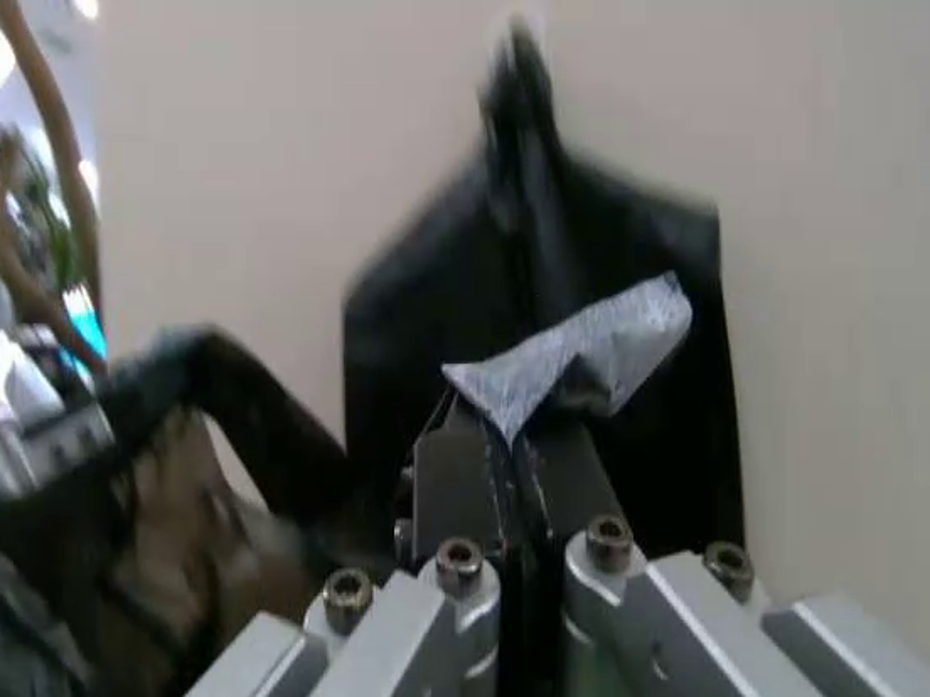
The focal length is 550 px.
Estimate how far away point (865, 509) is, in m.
0.398
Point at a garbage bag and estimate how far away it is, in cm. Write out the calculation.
Location: (534, 234)
Endpoints: (343, 305), (720, 287)
Size in pixels = sqrt((720 - 343)**2 + (305 - 287)**2) = 377 px
Physical size ~ 30.4 cm
Depth = focal length * physical size / size in pixels = 550 * 30.4 / 377 = 44.4 cm
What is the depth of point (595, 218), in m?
0.439
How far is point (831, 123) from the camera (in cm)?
40.1
